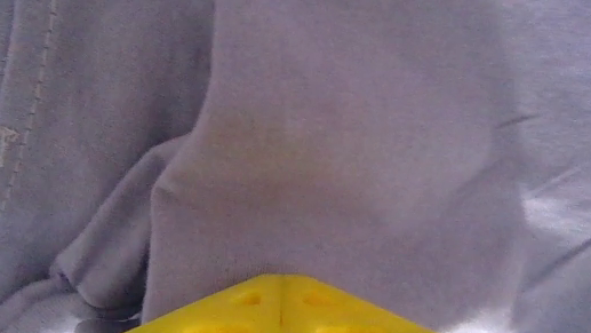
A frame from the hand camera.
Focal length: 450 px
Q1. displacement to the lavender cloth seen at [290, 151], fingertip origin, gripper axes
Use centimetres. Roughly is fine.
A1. right by 0 cm / up by 3 cm / forward by 1 cm

